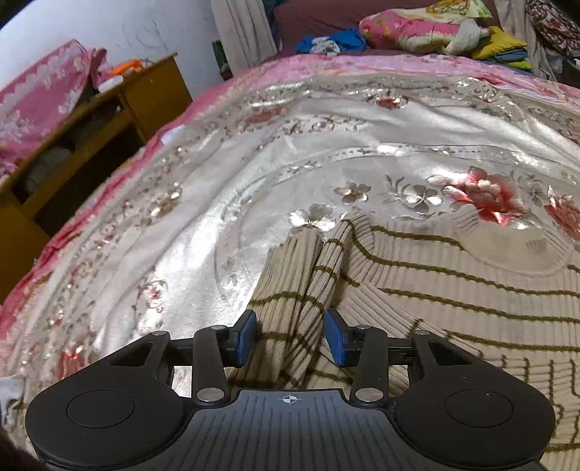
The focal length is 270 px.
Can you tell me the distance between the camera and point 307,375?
161mm

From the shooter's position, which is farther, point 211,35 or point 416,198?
point 211,35

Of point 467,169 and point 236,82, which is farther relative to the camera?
point 236,82

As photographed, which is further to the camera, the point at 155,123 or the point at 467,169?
the point at 155,123

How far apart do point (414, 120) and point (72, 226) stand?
758 millimetres

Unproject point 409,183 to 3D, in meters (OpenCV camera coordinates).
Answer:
(0.142, -0.081, 0.295)

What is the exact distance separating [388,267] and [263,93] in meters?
0.671

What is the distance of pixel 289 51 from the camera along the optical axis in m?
1.544

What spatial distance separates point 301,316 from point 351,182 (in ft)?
0.693

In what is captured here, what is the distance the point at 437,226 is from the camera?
8.79 inches

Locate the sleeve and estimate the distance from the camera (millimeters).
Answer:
[301,283], 166 millimeters

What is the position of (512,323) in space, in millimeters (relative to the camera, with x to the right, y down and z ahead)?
(177, 57, 157)

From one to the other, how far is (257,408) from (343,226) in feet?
0.629

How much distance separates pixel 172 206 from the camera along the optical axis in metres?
0.394

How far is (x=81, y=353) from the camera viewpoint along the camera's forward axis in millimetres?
255

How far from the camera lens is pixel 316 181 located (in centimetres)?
32.8

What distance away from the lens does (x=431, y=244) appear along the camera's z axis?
0.220m

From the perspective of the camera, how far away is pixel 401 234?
23.5 cm
